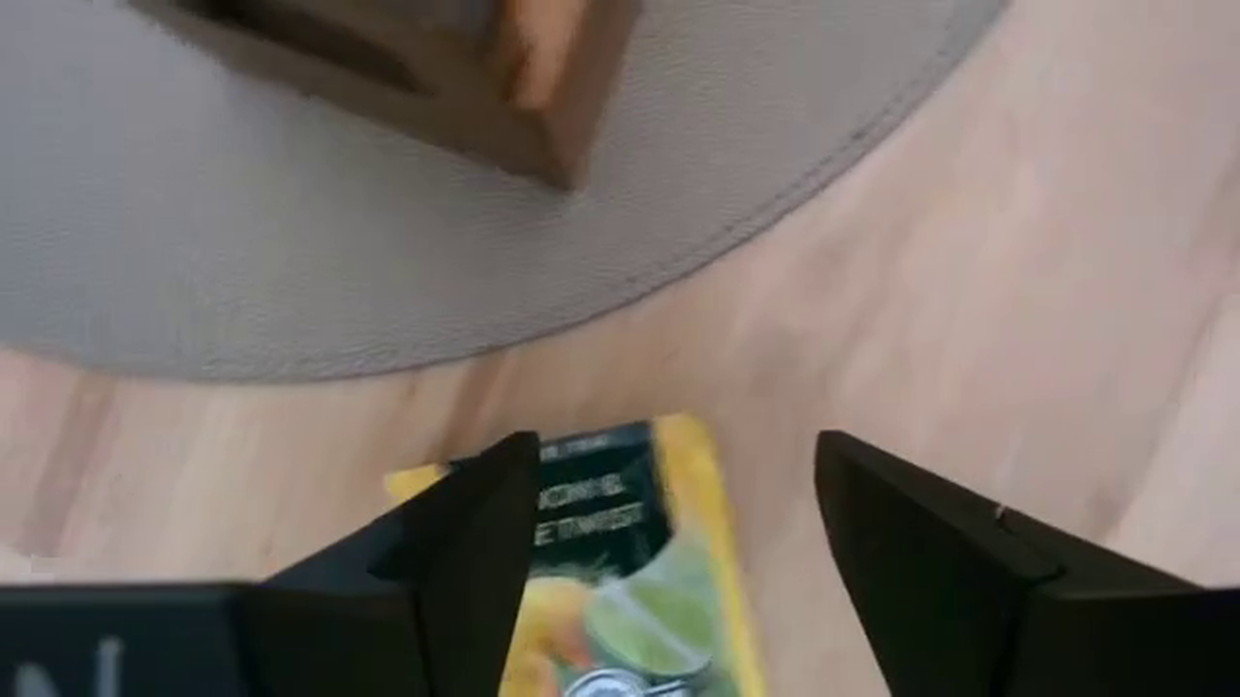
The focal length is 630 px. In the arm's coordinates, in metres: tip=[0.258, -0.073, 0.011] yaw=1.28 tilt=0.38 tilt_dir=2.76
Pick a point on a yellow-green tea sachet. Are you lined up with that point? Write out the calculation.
Yellow-green tea sachet: pixel (603, 564)
Going straight down, the gripper lands at: (672, 451)
Gap right in the image ≈ -0.014 m
Gap up in the image ≈ -0.022 m
Image right, in the arm's axes = (cos(yaw), sin(yaw)) = (cos(1.28), sin(1.28)) = (0.287, 0.958)
Image up, in the arm's axes = (-sin(yaw), cos(yaw)) = (-0.958, 0.287)
Move = gap right * image right + gap up * image up = -0.014 * (0.287, 0.958) + (-0.022) * (-0.958, 0.287) = (0.017, -0.020) m
Goal = tip + move = (0.258, -0.073) + (0.017, -0.020) = (0.275, -0.093) m
Distance to move = sqrt(0.017^2 + (-0.020)^2) = 0.026 m
Lined up (within 0.02 m)? 0.026 >= 0.02, so no
